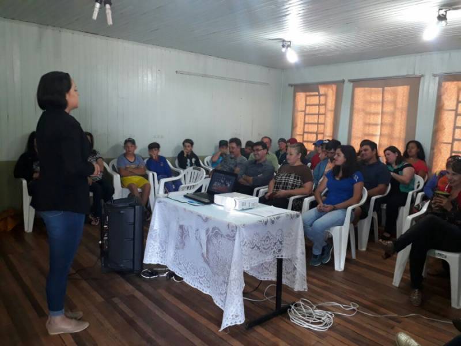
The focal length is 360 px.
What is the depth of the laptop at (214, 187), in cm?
266.0
